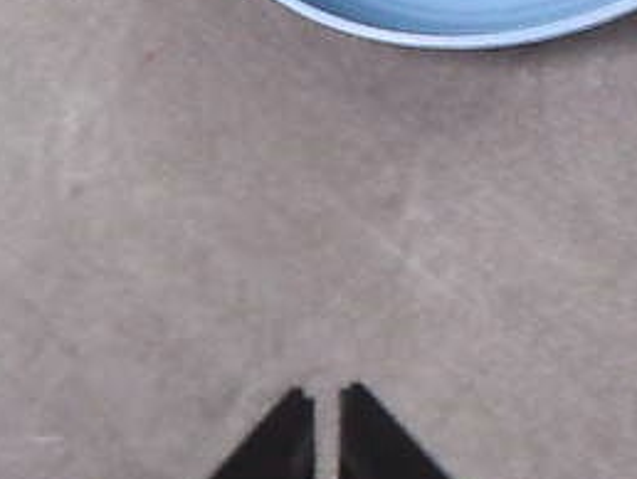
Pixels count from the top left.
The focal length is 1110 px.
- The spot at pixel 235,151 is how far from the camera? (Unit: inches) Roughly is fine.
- About 13 inches.
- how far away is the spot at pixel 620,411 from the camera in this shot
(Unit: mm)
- Estimated at 275 millimetres.
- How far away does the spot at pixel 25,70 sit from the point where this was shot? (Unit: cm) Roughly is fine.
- I'd say 36 centimetres.
